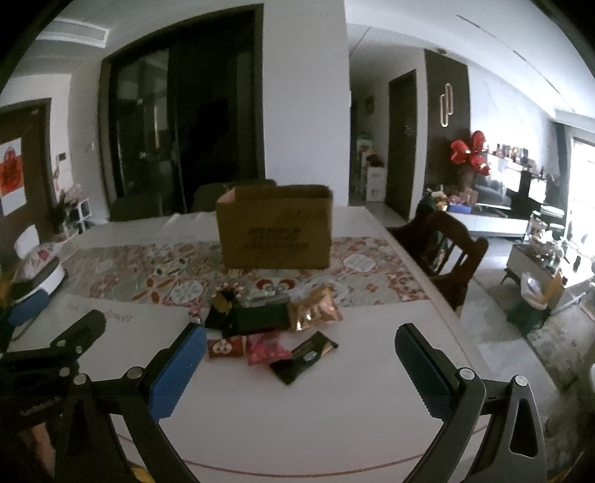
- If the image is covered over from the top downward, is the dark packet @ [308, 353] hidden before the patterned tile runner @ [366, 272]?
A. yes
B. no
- B
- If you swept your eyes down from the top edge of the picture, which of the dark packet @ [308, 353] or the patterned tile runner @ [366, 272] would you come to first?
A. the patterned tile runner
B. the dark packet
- A
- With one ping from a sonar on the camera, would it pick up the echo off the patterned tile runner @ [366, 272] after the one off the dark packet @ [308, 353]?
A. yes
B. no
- A
